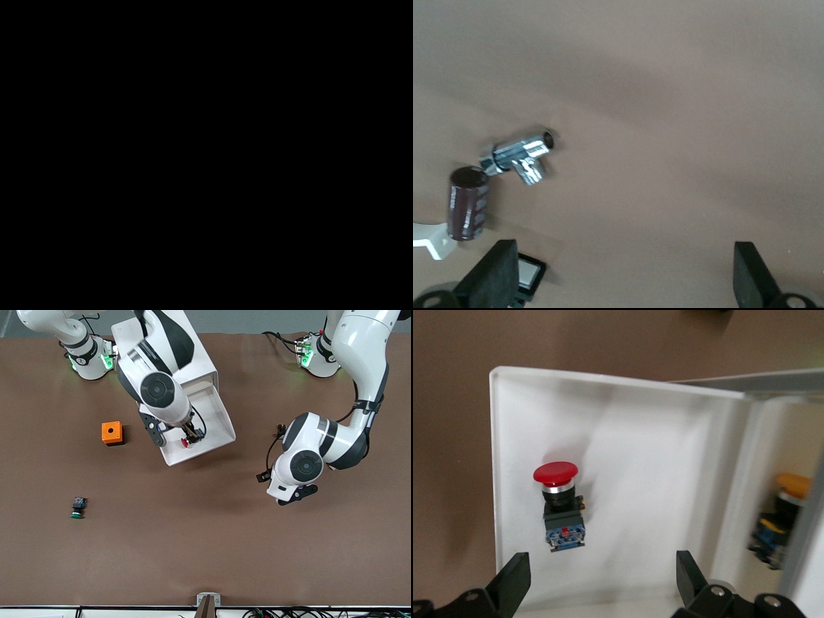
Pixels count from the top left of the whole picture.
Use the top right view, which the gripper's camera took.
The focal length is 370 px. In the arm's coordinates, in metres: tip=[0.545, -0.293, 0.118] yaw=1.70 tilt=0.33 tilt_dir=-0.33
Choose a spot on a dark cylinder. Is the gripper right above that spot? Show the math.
Dark cylinder: at (468, 202)
Where the gripper would land: (658, 144)
Gap right in the image ≈ -0.157 m
Gap up in the image ≈ -0.052 m
Image right, in the arm's axes = (cos(yaw), sin(yaw)) = (cos(1.70), sin(1.70)) = (-0.129, 0.992)
Image up, in the arm's axes = (-sin(yaw), cos(yaw)) = (-0.992, -0.129)
Move = gap right × image right + gap up × image up = -0.157 × (-0.129, 0.992) + (-0.052) × (-0.992, -0.129) = (0.072, -0.149) m
New position = tip + move = (0.545, -0.293) + (0.072, -0.149) = (0.617, -0.442) m
Length of the move = √(0.072² + (-0.149)²) = 0.165 m
Lined up (within 0.02 m)? 0.165 ≥ 0.02, so no
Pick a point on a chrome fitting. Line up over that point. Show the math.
Chrome fitting: at (521, 156)
Where the gripper would land: (658, 144)
Gap right in the image ≈ -0.105 m
Gap up in the image ≈ -0.008 m
Image right, in the arm's axes = (cos(yaw), sin(yaw)) = (cos(1.70), sin(1.70)) = (-0.129, 0.992)
Image up, in the arm's axes = (-sin(yaw), cos(yaw)) = (-0.992, -0.129)
Move = gap right × image right + gap up × image up = -0.105 × (-0.129, 0.992) + (-0.008) × (-0.992, -0.129) = (0.021, -0.103) m
New position = tip + move = (0.545, -0.293) + (0.021, -0.103) = (0.566, -0.396) m
Length of the move = √(0.021² + (-0.103)²) = 0.105 m
Lined up to begin with (within 0.02 m)? 0.105 ≥ 0.02, so no
